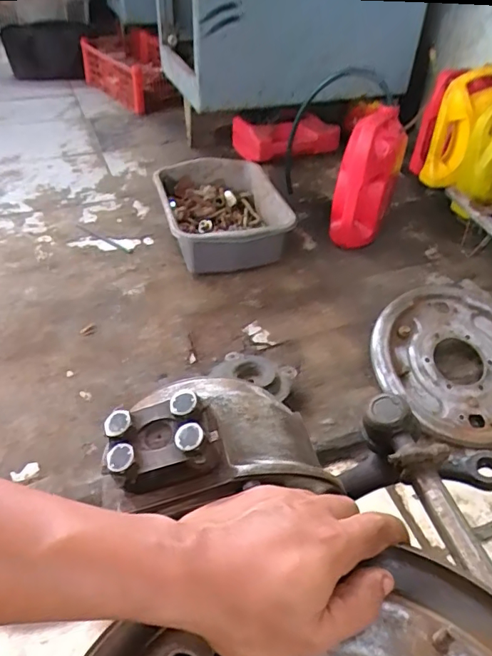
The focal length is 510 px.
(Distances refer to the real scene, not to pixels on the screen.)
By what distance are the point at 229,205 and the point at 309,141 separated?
0.951ft

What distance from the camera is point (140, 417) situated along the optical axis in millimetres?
333

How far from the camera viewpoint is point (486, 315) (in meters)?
0.89

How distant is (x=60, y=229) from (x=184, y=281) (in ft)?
0.98

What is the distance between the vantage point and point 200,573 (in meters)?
0.25

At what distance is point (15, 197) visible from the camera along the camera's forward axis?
3.936ft

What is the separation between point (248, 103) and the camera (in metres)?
1.09

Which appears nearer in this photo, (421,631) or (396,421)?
(421,631)

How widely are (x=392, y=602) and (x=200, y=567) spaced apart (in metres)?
0.12

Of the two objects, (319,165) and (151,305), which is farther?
(319,165)

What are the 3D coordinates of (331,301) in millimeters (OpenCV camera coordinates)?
(163, -50, 980)

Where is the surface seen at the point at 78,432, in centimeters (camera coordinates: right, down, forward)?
(-26.0, 16.2, 79.4)

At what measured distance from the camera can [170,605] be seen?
24.3 cm

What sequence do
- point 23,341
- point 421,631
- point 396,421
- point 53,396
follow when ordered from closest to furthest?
point 421,631
point 396,421
point 53,396
point 23,341

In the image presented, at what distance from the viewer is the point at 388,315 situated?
0.86m

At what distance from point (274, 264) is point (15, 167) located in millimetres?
637

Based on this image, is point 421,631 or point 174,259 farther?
point 174,259

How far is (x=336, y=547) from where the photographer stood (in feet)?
0.89

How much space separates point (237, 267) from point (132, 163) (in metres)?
0.41

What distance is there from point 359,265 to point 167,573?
2.961ft

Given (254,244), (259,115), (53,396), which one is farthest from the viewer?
(259,115)

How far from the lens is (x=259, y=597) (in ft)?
0.81

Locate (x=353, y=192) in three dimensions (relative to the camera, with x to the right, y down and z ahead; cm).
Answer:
(20.5, -25.7, 97.8)
